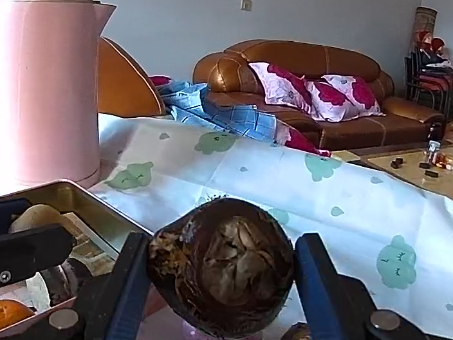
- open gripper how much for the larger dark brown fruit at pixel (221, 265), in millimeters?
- Around 40 millimeters
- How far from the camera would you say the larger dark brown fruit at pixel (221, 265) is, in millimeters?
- Around 105 millimeters
